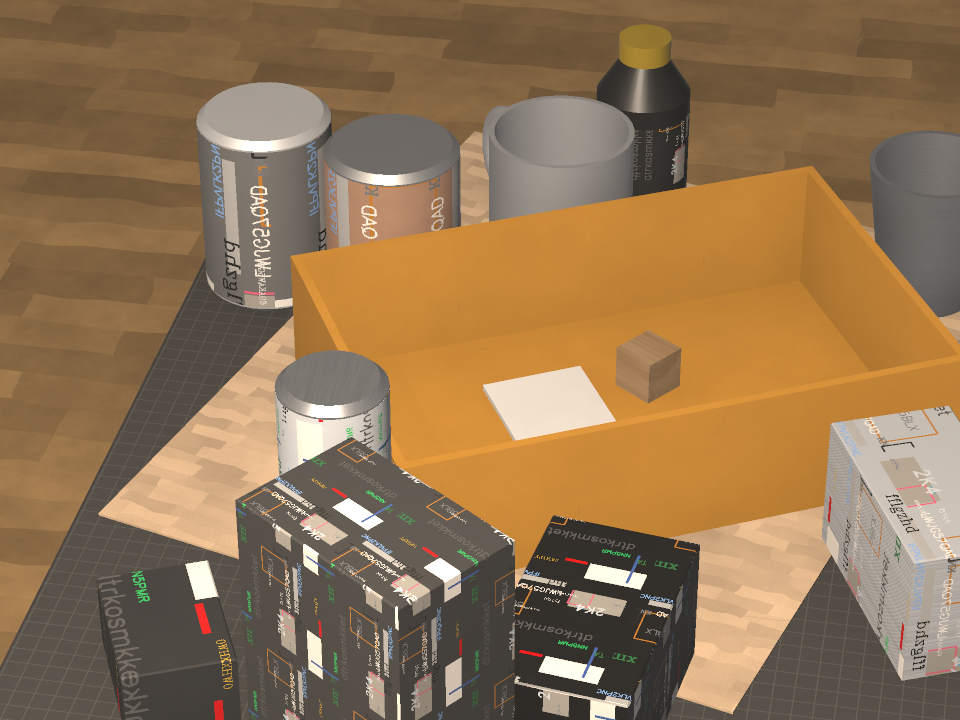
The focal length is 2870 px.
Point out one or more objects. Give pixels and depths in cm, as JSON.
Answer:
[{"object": "box", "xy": [603, 624], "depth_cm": 128.2}, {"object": "tile", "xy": [547, 403], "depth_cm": 152.9}]

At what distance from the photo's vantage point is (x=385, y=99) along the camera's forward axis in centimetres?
310.7

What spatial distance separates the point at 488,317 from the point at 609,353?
0.069m

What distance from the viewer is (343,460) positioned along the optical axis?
1.208m

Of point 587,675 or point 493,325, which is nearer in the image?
point 587,675

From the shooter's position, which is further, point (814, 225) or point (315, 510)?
point (814, 225)

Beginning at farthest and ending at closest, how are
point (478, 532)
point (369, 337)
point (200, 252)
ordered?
point (200, 252)
point (369, 337)
point (478, 532)

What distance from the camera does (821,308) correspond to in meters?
1.609

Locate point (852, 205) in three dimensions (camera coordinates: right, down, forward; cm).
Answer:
(37.9, -15.7, 292.3)

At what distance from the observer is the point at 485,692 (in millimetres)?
1195

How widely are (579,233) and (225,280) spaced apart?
202 millimetres

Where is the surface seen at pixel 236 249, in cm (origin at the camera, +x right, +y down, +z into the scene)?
(-13.5, -6.1, 159.0)

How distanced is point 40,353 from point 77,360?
3.8cm

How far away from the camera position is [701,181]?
2.963 m

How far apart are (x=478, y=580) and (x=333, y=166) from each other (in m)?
0.431

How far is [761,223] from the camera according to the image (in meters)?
1.602

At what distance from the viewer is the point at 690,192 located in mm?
1575

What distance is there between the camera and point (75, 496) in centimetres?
252.1
